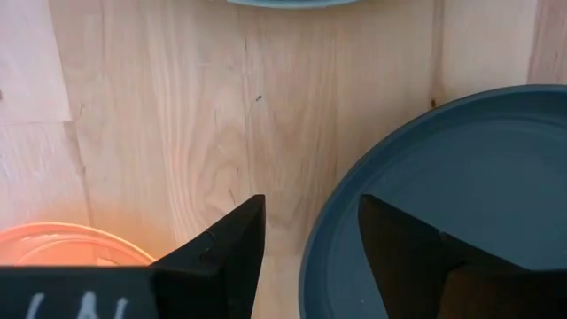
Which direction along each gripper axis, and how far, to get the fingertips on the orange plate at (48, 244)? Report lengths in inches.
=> 6.0 inches to the left; 1.9 inches down; 1.8 inches forward.
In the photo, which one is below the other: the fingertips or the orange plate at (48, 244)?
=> The orange plate at (48, 244).
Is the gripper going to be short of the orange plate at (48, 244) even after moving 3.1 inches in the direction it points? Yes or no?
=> No.
